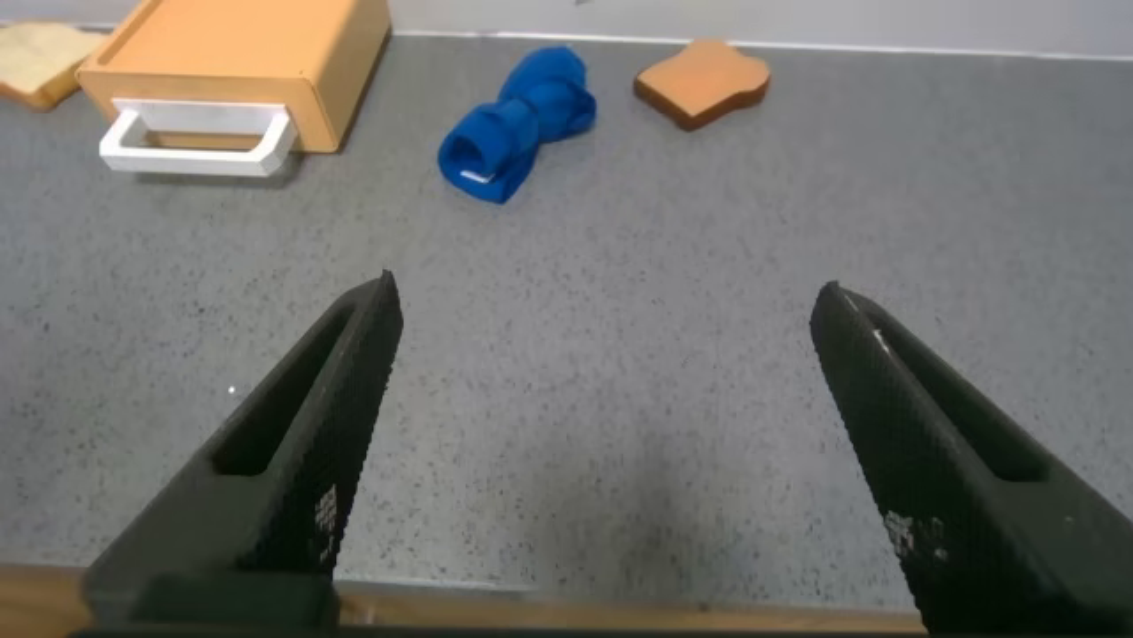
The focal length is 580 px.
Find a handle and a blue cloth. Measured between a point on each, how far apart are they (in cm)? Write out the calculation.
Handle: at (222, 117), depth ≈ 48.2 cm
Blue cloth: at (544, 107), depth ≈ 49.8 cm
Gap across the image ≈ 27.2 cm
Depth gap = 49.8 − 48.2 = 1.6 cm
Straight-line distance = √(gap across the image² + depth gap²) = √(27.2² + 1.6²) = 27.2 cm
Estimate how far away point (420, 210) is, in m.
0.481
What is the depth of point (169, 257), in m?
0.453
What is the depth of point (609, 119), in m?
0.549
